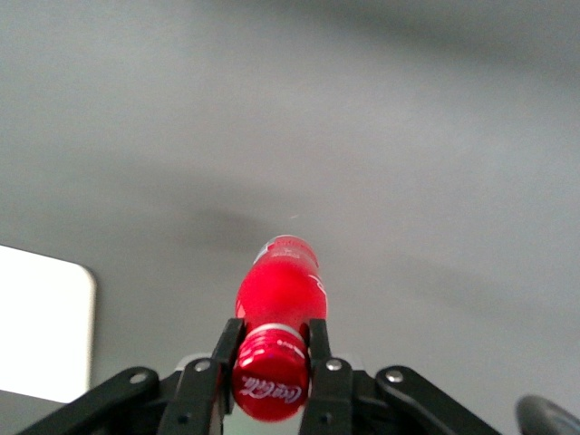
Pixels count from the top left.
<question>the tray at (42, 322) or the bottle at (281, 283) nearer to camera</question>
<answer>The bottle.</answer>
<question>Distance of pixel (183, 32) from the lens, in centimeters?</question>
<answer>About 42.3 cm.</answer>
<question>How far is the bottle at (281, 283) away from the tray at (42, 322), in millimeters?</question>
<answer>About 542 mm.</answer>
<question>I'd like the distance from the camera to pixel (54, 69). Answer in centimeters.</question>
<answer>About 43.8 cm.</answer>
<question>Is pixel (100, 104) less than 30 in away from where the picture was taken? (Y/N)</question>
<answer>Y.</answer>
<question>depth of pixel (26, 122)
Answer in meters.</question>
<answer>About 0.456 m.</answer>
